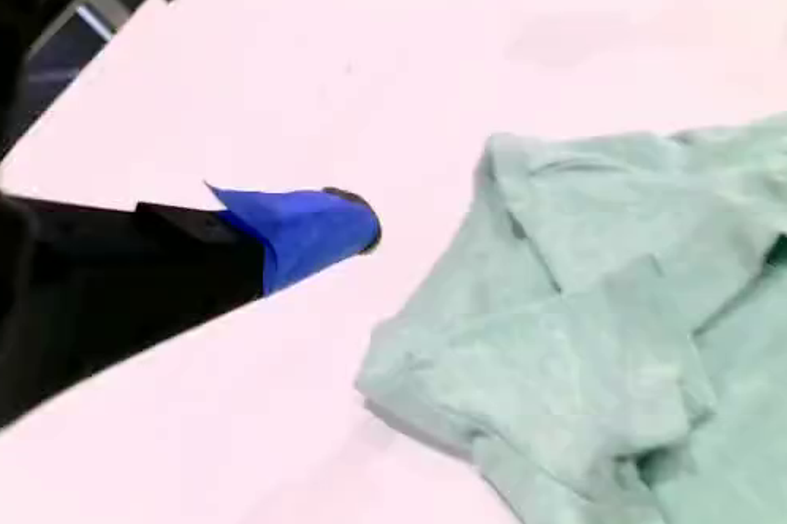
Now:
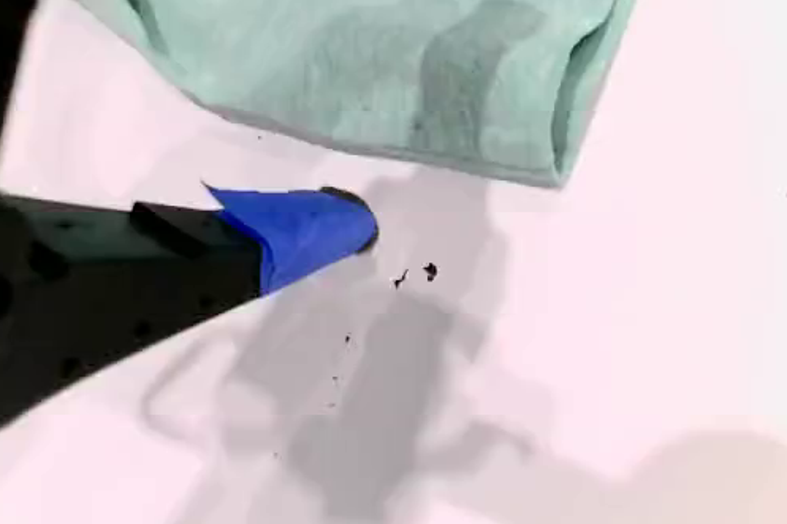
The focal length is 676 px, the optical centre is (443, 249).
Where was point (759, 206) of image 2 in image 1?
out of view
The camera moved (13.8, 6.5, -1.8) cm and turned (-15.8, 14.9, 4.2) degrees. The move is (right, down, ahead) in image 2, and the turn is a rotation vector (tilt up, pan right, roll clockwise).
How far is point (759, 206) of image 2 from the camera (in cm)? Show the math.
In image 1: out of view, so can't triangulate
Depth by eye ~ 11.9 cm
